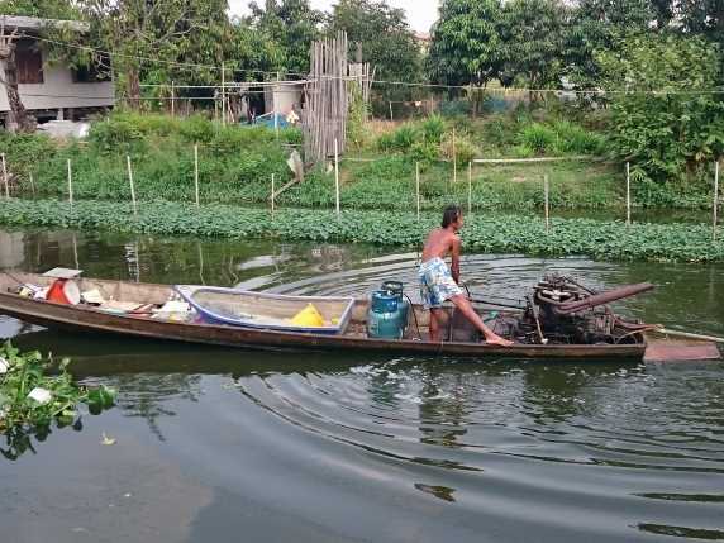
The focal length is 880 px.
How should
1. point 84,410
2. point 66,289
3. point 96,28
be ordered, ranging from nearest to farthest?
point 84,410 < point 66,289 < point 96,28

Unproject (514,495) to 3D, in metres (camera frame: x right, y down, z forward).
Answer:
(1.16, 1.70, 6.65)

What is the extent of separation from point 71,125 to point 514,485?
76.9 ft

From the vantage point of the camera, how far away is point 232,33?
2731 centimetres

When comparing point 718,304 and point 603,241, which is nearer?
point 718,304

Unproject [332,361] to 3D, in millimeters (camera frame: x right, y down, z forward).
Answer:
(-324, 985, 9682)

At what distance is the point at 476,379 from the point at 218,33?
20.1 meters

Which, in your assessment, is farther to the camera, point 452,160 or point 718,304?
point 452,160

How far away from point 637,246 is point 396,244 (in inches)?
166

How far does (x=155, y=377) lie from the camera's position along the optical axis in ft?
31.5

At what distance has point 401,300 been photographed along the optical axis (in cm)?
963

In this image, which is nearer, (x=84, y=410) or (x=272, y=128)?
(x=84, y=410)

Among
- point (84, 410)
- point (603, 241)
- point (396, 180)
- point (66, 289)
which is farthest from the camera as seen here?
point (396, 180)

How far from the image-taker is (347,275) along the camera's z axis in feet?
44.6

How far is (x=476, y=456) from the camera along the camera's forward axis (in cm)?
732

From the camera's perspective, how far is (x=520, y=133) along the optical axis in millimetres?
22848

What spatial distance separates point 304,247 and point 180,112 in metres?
13.7

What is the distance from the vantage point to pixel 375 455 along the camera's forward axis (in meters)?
7.42

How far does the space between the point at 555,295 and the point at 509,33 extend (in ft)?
56.1

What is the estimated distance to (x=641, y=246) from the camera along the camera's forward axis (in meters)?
14.3

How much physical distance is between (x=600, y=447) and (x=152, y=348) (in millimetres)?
5454

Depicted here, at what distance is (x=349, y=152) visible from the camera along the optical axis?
2334 centimetres

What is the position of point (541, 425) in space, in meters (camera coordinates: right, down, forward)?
(1.61, 1.39, 7.85)
